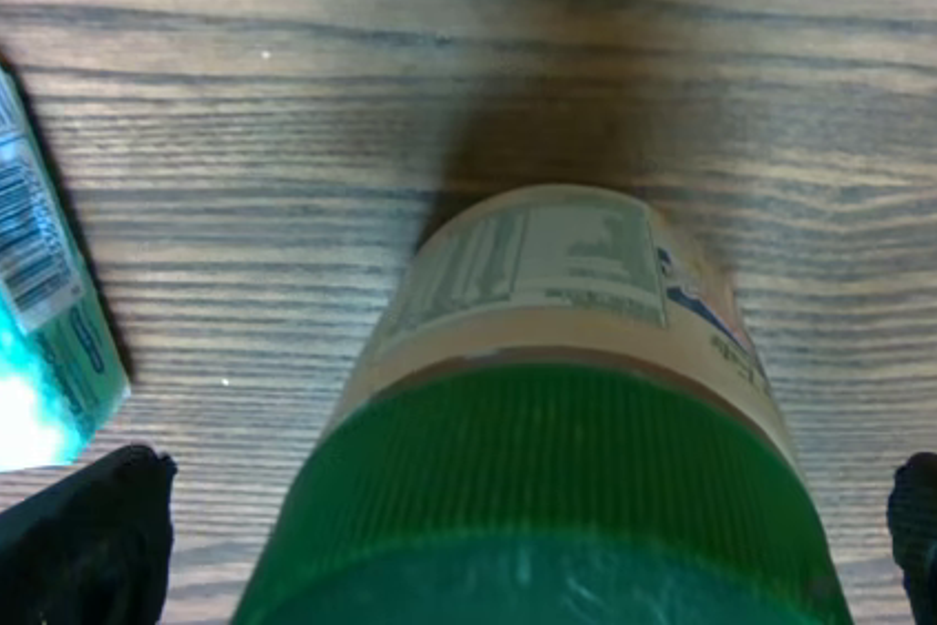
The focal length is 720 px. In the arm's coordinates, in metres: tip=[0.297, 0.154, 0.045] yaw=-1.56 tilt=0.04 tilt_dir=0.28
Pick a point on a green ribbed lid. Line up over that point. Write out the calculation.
Green ribbed lid: at (534, 493)
Going straight down, the gripper lands at: (553, 298)
Gap right in the picture: about -0.001 m
Gap up in the picture: about 0.024 m, after correcting for the viewing angle (in raw pixels, the point is below the landing spot)
Picture right, in the arm's axes = (cos(yaw), sin(yaw)) = (cos(-1.56), sin(-1.56)) = (0.011, -1.000)
Picture up, in the arm's axes = (-sin(yaw), cos(yaw)) = (1.000, 0.011)
Move = gap right * picture right + gap up * picture up = -0.001 * (0.011, -1.000) + 0.024 * (1.000, 0.011) = (0.024, 0.001) m
Target = tip + move = (0.297, 0.154) + (0.024, 0.001) = (0.321, 0.155) m
Distance to move = sqrt(0.024^2 + 0.001^2) = 0.024 m
Already lined up (within 0.02 m)? 0.024 >= 0.02, so no
